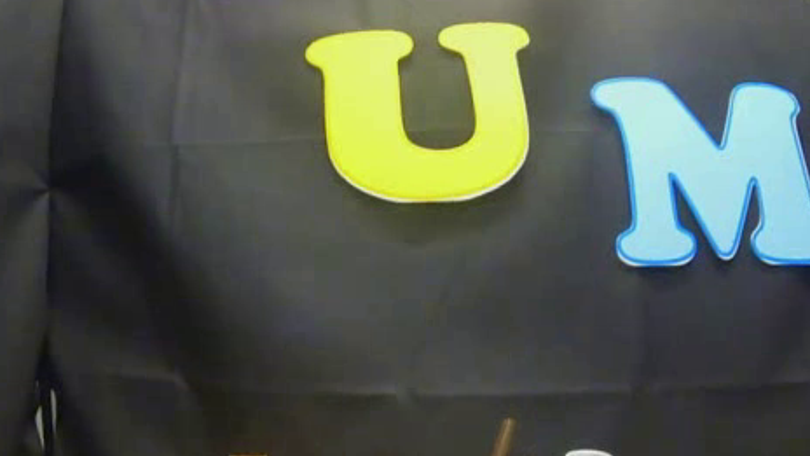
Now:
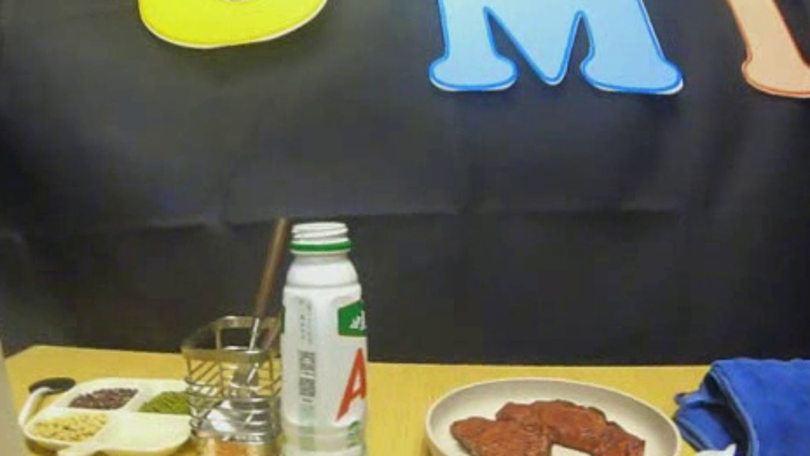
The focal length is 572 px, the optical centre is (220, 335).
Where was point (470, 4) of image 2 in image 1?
[656, 169]
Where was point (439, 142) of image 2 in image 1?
[619, 318]
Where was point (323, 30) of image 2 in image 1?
[516, 190]
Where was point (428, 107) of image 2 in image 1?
[612, 281]
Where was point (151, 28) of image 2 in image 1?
[341, 172]
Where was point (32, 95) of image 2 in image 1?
[208, 227]
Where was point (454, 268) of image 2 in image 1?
[622, 440]
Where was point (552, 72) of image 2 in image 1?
[726, 246]
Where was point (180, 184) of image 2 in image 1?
[367, 343]
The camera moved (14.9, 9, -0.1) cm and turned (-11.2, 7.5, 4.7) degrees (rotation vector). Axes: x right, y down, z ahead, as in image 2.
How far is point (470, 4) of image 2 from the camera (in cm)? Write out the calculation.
Same point in image 1: (656, 169)
Lens distortion: too large to triangulate
Depth ≈ 58.2 cm
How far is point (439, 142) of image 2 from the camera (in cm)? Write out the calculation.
Same point in image 1: (619, 318)
Lens distortion: too large to triangulate
Depth ≈ 65.1 cm
